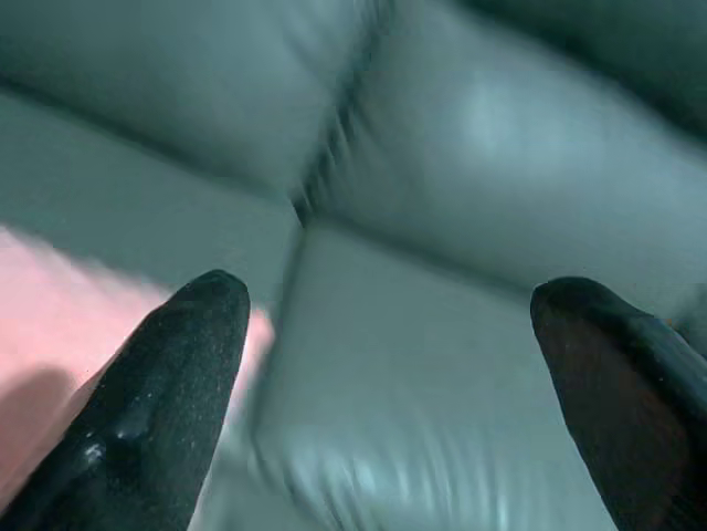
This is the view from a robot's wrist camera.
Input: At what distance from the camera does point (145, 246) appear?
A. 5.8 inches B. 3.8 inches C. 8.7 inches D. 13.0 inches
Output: D.
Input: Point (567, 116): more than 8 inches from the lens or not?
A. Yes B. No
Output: A.
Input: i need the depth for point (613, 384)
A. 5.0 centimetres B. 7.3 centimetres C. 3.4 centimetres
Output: B.
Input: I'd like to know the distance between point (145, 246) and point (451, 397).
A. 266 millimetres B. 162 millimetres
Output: A.
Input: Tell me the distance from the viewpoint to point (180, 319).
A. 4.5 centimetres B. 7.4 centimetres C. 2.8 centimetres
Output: B.
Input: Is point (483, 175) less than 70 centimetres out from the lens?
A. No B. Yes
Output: B.
